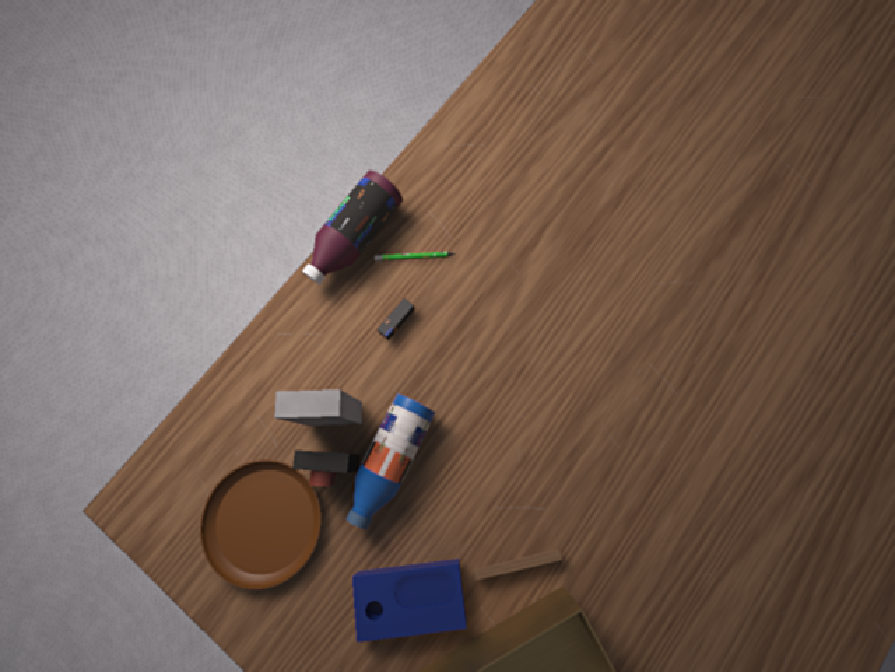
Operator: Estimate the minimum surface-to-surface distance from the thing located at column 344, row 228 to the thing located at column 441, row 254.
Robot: about 0.018 m
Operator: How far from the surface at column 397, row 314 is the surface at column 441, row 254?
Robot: about 0.114 m
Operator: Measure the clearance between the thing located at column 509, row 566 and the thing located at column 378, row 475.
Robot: about 0.135 m
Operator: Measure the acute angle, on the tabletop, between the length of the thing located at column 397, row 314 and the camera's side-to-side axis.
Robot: about 51 deg
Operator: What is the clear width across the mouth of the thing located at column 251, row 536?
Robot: about 0.153 m
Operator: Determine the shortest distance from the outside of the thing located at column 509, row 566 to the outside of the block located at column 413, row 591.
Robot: about 0.018 m
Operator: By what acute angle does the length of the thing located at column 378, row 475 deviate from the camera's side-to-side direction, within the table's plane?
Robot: about 64 deg
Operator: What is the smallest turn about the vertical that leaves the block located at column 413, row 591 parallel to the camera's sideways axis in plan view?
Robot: about 7 deg
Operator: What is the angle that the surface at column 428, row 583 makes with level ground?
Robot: about 0 deg
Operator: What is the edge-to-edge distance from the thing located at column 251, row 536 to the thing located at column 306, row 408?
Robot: about 0.054 m
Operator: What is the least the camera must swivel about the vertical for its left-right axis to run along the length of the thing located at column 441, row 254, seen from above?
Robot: about 2 deg
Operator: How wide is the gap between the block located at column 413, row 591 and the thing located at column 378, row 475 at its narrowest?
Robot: about 0.051 m
